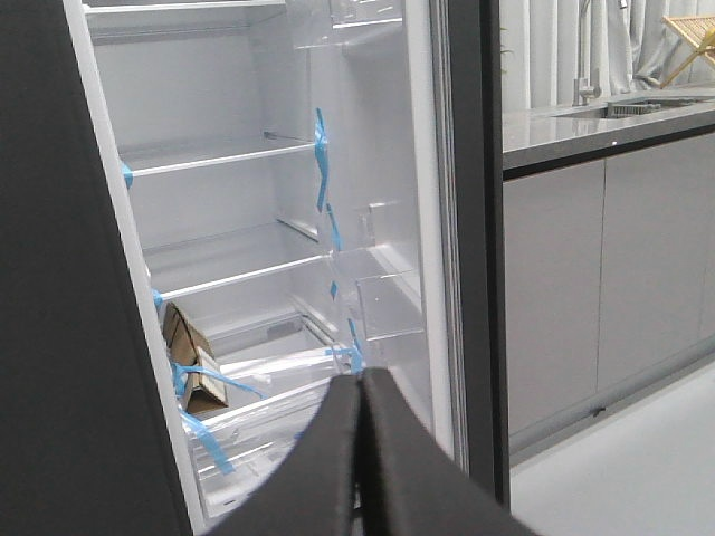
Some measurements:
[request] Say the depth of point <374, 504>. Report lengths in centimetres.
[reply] Point <374, 504> lies at roughly 7.9 centimetres from the camera.
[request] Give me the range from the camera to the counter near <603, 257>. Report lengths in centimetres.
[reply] The counter near <603, 257> lies at roughly 163.0 centimetres from the camera.
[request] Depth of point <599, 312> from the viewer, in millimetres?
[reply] The distance from the camera to point <599, 312> is 1683 millimetres.
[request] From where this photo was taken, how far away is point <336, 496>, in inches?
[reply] The range from the camera to point <336, 496> is 2.8 inches.
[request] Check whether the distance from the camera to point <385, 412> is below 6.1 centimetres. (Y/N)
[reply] N
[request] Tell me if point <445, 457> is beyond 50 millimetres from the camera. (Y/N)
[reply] Y
